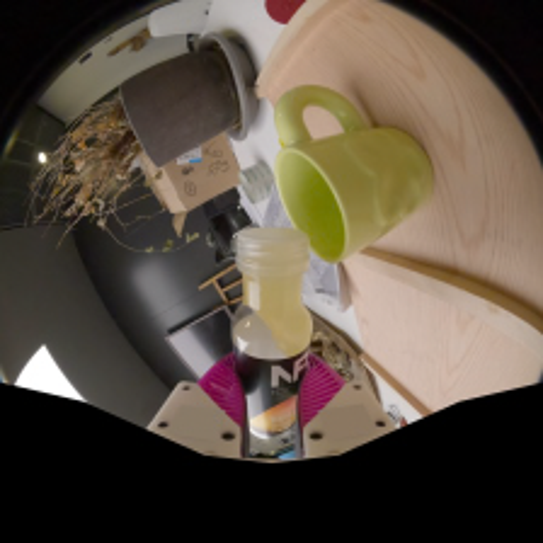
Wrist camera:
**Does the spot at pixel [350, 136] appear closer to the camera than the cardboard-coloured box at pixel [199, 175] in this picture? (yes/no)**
Yes

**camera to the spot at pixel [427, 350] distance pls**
19.7 centimeters

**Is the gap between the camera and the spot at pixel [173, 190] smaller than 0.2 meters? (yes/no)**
No

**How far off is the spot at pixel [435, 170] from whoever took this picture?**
10.3 centimeters

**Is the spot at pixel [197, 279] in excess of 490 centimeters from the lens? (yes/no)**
No

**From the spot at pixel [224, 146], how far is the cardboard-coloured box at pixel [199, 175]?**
11.8 centimeters

